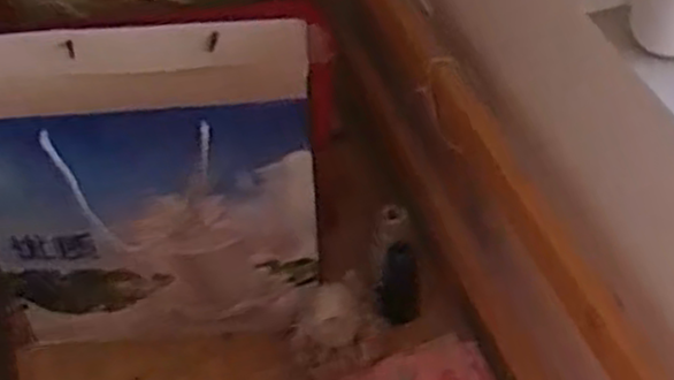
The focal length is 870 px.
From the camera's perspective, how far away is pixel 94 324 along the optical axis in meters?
0.986

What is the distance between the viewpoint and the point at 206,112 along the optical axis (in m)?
0.787

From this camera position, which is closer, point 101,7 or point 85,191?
point 85,191

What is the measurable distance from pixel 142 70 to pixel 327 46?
0.211 m

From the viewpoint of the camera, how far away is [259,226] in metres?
0.878

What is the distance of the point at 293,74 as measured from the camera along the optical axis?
894 millimetres

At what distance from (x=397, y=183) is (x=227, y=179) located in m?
0.235

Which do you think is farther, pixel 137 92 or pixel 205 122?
pixel 137 92

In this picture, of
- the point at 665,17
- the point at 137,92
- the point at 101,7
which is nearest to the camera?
the point at 665,17

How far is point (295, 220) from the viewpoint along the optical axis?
88.0cm

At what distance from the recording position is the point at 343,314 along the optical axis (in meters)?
0.890

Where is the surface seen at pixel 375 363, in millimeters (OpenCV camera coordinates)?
(43, 194, 969)

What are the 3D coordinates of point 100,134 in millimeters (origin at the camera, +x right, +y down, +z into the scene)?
(-211, -50, 792)

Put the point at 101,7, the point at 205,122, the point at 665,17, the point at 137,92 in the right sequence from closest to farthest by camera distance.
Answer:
the point at 665,17 < the point at 205,122 < the point at 137,92 < the point at 101,7

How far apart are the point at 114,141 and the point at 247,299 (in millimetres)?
259

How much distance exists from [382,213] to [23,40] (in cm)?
41.9

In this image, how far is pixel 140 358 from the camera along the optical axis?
3.245ft

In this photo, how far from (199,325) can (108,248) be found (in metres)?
0.157

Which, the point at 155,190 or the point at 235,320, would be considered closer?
the point at 155,190

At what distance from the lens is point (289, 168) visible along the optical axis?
2.756 feet

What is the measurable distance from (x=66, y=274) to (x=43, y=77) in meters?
0.203

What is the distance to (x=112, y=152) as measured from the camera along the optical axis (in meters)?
0.806

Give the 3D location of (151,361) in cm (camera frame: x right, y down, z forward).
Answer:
(-20.9, 19.2, 98.7)
